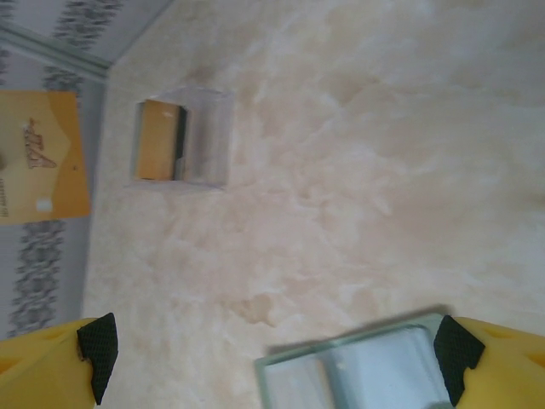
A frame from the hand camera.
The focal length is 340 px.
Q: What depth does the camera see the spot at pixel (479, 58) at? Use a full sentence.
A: The estimated depth of the spot at pixel (479, 58) from the camera is 7.4 in.
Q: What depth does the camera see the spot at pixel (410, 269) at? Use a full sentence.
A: The estimated depth of the spot at pixel (410, 269) from the camera is 8.0 in.
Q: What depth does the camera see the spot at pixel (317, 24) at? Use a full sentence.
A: The estimated depth of the spot at pixel (317, 24) from the camera is 11.2 in.
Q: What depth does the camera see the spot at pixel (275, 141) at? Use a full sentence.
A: The estimated depth of the spot at pixel (275, 141) from the camera is 12.0 in.
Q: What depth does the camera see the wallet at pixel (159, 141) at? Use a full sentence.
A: The estimated depth of the wallet at pixel (159, 141) from the camera is 14.1 in.
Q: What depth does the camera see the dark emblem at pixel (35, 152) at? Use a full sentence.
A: The estimated depth of the dark emblem at pixel (35, 152) from the camera is 8.7 in.
